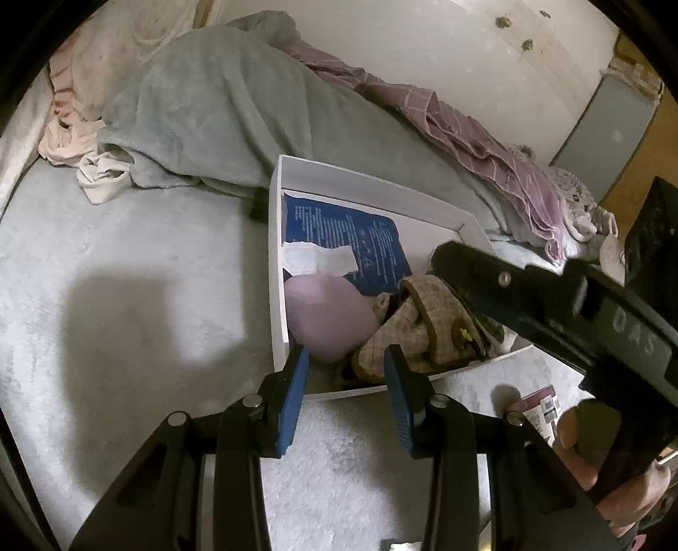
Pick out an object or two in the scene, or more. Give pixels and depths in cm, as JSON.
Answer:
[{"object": "lilac cushion", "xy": [326, 313], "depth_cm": 15.0}]

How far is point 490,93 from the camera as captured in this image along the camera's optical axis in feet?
2.68

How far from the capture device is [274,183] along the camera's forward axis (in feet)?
0.63

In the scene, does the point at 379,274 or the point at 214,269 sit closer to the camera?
the point at 214,269

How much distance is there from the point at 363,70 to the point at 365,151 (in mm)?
422

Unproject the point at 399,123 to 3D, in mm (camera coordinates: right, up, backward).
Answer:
(64, 186, -254)

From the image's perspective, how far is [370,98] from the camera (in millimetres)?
270

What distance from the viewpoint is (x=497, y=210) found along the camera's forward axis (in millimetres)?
344

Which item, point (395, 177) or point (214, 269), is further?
point (395, 177)

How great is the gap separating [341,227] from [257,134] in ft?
0.39

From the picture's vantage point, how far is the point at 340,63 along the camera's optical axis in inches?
18.34

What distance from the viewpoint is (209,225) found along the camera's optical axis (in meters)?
0.20

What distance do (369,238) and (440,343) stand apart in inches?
4.74

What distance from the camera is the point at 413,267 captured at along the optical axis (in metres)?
0.25

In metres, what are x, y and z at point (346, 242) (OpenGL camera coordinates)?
(0.002, 0.037, -0.225)

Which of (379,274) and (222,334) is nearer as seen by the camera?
(222,334)

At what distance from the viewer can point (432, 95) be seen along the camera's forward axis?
0.27m

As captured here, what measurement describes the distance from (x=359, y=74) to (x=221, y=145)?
47.0 cm
